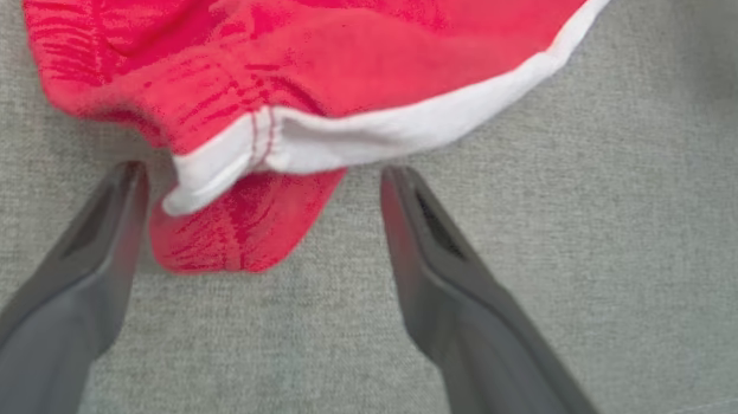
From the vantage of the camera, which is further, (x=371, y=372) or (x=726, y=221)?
(x=726, y=221)

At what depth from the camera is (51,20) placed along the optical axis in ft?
0.377

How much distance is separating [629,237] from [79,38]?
0.202 m

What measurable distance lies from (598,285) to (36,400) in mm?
200

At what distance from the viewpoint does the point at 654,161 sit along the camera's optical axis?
248 mm

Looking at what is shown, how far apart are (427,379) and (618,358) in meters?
0.085

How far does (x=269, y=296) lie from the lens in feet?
0.501

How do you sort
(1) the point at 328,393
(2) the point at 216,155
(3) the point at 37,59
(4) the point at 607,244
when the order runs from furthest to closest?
(4) the point at 607,244 > (1) the point at 328,393 > (3) the point at 37,59 > (2) the point at 216,155

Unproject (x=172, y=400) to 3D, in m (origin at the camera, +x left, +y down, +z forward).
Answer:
(0.047, 0.047, 0.138)

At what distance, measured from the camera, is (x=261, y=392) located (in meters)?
0.151

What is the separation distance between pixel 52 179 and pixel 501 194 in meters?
0.138

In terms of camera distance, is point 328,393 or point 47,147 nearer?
point 47,147

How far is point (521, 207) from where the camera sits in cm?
20.6

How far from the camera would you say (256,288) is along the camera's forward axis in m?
0.151

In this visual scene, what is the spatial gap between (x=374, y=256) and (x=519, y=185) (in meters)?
0.062

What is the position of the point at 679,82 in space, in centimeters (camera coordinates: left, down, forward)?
(-12.7, -5.3, 26.5)

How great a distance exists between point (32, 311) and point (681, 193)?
0.250 metres

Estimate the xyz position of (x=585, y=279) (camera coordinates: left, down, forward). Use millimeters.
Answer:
(-73, 24, 221)

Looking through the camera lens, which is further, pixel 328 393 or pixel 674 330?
pixel 674 330

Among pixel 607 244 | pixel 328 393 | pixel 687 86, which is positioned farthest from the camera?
pixel 687 86

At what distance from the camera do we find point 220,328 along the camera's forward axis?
5.71 inches

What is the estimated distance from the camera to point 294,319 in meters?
0.157

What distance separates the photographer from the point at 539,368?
74 mm
